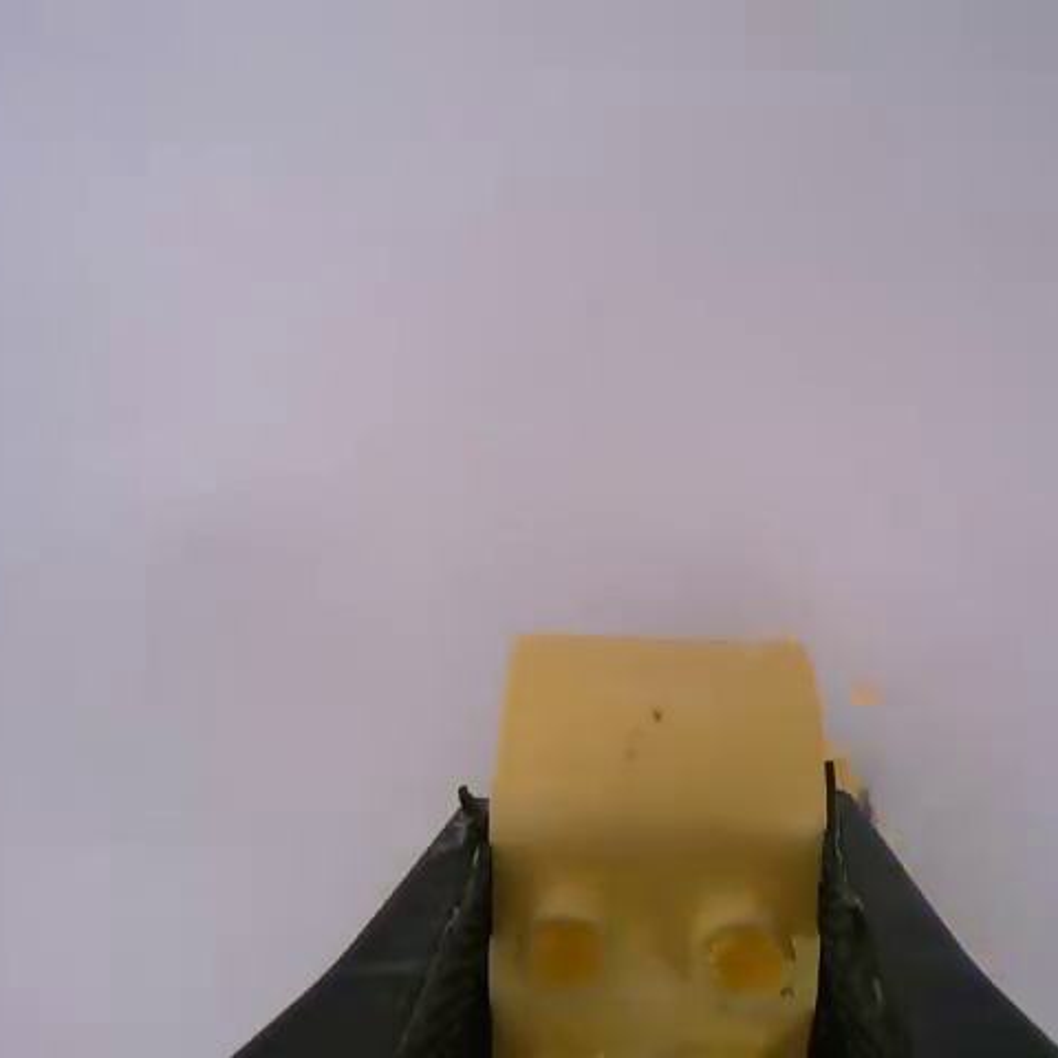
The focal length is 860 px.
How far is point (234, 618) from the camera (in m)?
0.221
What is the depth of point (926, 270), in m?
0.208
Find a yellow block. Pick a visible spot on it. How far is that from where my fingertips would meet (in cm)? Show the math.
Where the fingertips would meet: pixel (627, 849), depth ≈ 9.5 cm
Yellow block: pixel (660, 765), depth ≈ 8.1 cm
Ahead = object depth − fingertip depth = 8.1 − 9.5 = -1.4 cm
Right of the fingertips ≈ 0.3 cm
Down from the fingertips ≈ -1.3 cm
Total distance = √(ahead² + right² + down²) = √((-1.4)² + 0.3² + (-1.3)²) = 1.9 cm
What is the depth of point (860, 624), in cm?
20.2
